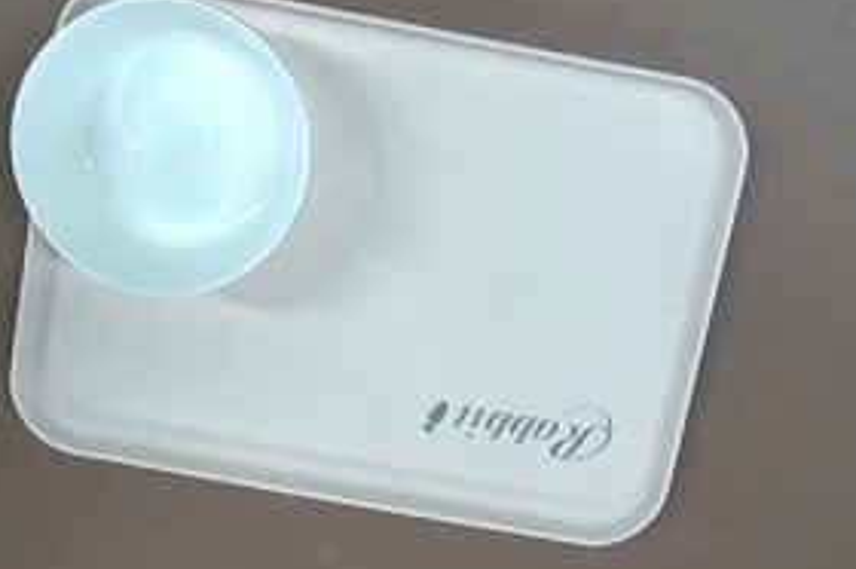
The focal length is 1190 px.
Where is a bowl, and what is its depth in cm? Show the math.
Pixel: (160, 142)
Opposite edges: (10, 146), (307, 146)
Size in the image = 307 − 10 = 297 px
Physical size ≈ 11.7 cm
Distance = focal length × physical size ÷ size in the image = 1190 × 11.7 ÷ 297 = 46.9 cm
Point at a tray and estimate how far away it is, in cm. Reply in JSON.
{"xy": [478, 255], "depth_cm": 53.6}
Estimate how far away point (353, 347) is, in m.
0.545
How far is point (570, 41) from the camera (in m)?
0.520
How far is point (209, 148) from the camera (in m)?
0.511
